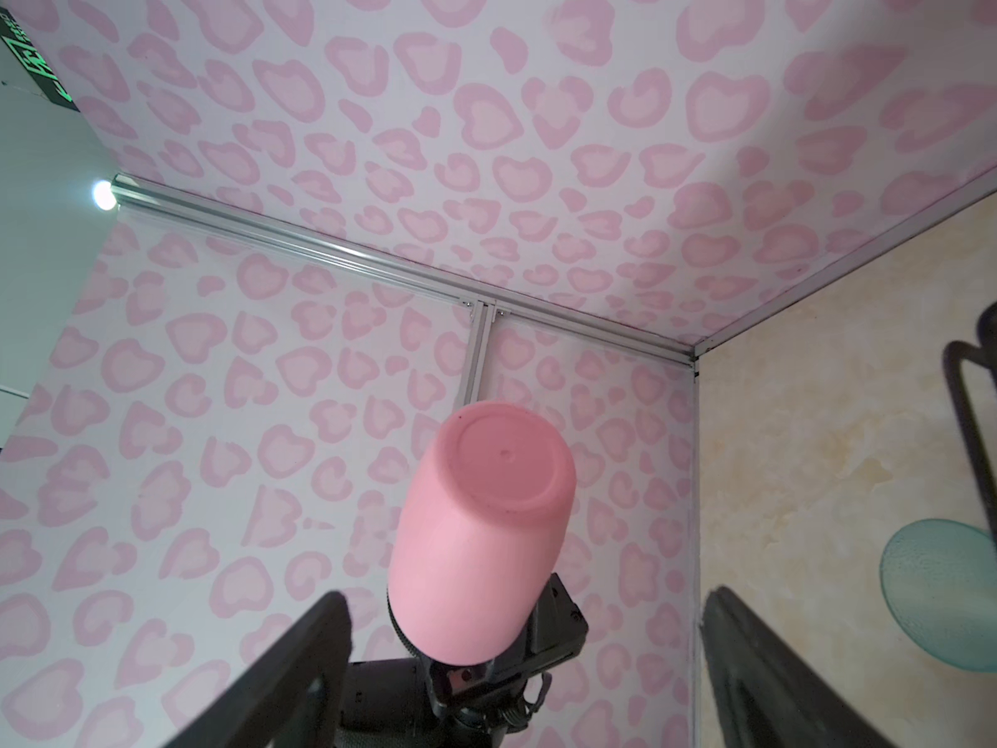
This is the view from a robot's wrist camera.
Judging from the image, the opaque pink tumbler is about 11.7 cm long.
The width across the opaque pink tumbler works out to 6.5 cm.
